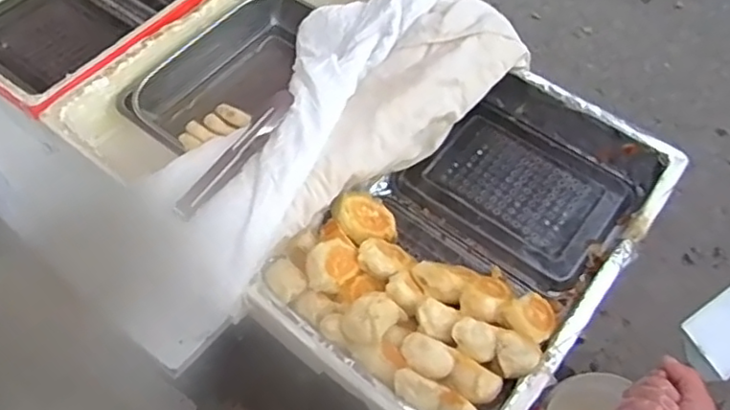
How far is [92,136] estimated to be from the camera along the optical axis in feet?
3.330

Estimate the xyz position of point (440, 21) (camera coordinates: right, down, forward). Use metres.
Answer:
(0.125, -0.305, 1.045)

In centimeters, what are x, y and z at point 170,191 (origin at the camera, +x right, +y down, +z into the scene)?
(-25.9, -1.8, 83.4)

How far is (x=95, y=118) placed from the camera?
3.337 feet

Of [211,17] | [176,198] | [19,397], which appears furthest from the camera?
[19,397]

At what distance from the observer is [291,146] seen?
2.855 feet

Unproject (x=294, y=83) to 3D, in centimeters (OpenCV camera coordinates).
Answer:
(-10.8, -18.6, 96.7)

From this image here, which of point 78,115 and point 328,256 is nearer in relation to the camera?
point 328,256

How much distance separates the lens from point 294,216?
85.2 centimetres

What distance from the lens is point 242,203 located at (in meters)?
0.830

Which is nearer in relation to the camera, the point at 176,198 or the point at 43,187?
the point at 176,198

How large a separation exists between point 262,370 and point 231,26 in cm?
87.1

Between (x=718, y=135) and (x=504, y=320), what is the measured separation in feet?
4.898

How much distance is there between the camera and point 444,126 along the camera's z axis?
981 millimetres

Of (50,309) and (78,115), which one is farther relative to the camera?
(50,309)

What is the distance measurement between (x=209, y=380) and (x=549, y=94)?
41.32 inches

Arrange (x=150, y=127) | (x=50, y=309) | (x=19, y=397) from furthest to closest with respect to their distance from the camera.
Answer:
(x=50, y=309) → (x=19, y=397) → (x=150, y=127)

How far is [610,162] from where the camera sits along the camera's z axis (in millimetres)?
1042

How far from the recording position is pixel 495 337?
0.796 meters

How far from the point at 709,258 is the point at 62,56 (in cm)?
180.5

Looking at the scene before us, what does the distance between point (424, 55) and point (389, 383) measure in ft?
1.688

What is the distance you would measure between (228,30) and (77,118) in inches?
12.88

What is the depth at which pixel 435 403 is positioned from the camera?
2.453ft
